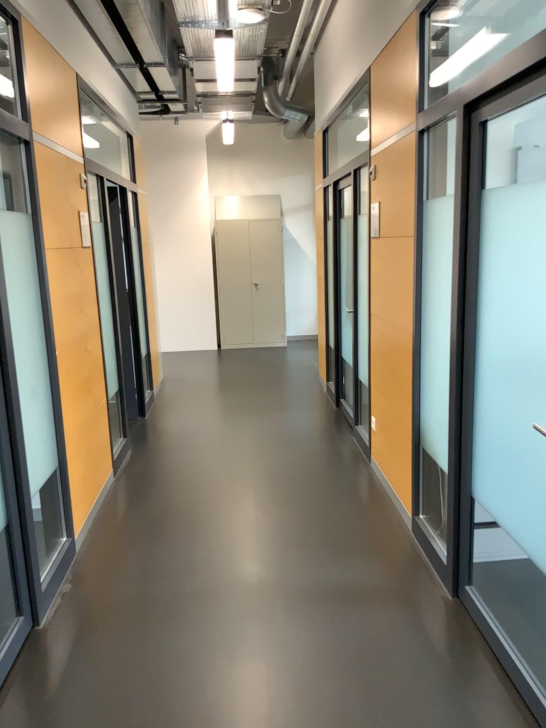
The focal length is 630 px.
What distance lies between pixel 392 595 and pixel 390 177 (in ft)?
7.37

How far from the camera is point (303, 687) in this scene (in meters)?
2.28

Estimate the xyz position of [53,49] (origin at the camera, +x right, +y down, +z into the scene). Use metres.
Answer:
(-1.16, -1.66, 3.35)

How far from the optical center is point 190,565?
3.17 meters

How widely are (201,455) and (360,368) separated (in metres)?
1.34

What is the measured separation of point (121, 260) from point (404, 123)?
2.47 meters

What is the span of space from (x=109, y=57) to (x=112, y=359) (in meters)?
2.28

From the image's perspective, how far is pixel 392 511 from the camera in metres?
3.67

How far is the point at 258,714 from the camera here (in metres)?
2.16

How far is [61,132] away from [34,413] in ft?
4.94

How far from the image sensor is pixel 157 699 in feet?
7.39

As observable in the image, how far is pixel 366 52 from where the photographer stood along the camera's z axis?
4.26m

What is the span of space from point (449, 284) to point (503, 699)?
1557 millimetres

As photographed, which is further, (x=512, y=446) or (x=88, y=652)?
(x=88, y=652)

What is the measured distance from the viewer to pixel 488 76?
2033 millimetres

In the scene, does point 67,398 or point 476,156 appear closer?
point 476,156

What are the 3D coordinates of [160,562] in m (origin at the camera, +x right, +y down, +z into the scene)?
(-0.57, 1.00, 3.20)

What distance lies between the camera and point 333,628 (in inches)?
103

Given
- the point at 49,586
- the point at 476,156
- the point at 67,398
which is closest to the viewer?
the point at 476,156

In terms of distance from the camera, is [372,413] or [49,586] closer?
[49,586]

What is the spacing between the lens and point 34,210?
9.68ft

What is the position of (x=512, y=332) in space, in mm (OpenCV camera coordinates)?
(822, -107, 2173)

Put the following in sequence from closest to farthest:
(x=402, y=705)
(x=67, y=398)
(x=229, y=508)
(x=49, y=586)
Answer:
1. (x=402, y=705)
2. (x=49, y=586)
3. (x=67, y=398)
4. (x=229, y=508)
